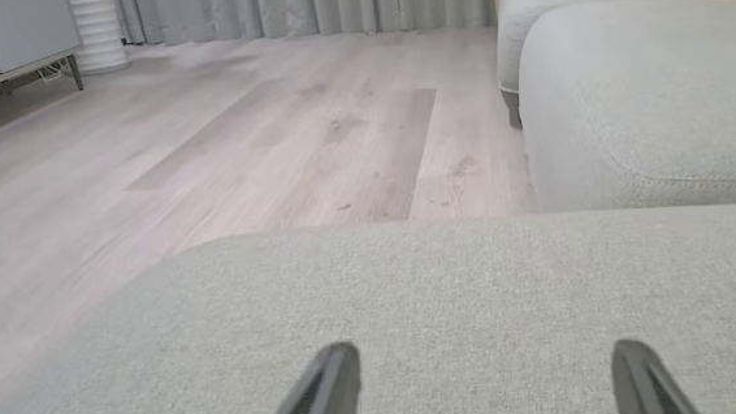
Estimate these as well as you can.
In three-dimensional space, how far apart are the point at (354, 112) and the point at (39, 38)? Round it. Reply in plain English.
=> Straight-line distance, the point at (354, 112) to the point at (39, 38): 126 cm.
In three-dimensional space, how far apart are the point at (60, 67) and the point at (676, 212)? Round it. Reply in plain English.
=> Straight-line distance, the point at (60, 67) to the point at (676, 212): 322 cm.
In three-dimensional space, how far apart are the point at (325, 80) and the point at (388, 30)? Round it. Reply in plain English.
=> Straight-line distance, the point at (325, 80) to the point at (388, 30): 117 cm.
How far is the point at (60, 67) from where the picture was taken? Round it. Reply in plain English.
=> The range from the camera to the point at (60, 67) is 318 cm.
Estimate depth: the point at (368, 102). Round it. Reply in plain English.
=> Seen from the camera, the point at (368, 102) lies at a depth of 230 cm.
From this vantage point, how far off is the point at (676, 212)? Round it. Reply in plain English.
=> Along the camera's viewing axis, the point at (676, 212) is 41 cm out.
